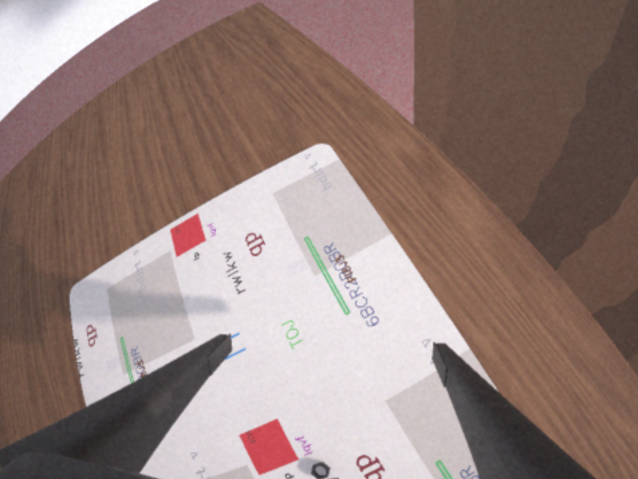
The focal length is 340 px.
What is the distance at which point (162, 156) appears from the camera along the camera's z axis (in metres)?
0.31

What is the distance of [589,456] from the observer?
5.19 inches

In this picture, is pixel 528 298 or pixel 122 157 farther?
pixel 122 157

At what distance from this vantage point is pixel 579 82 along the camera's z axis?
0.35 metres

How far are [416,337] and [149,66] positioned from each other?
489 mm

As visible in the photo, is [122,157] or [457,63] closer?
[122,157]

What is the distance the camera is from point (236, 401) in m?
0.20

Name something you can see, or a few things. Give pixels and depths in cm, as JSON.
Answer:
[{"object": "nut", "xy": [316, 475], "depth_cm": 16.5}]

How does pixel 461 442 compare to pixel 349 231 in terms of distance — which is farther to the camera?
pixel 349 231

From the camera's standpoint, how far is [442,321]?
0.19m

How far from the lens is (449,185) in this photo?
0.23 m

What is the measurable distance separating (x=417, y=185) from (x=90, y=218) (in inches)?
12.40

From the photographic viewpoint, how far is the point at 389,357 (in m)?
0.19

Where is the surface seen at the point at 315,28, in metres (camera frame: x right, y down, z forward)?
(-0.050, -1.353, 1.922)

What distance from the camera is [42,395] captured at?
225 mm

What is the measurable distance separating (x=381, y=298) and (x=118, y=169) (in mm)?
300

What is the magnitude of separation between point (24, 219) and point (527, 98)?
2.565ft

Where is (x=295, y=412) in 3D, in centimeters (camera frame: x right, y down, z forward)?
(-1.6, 10.3, 18.8)
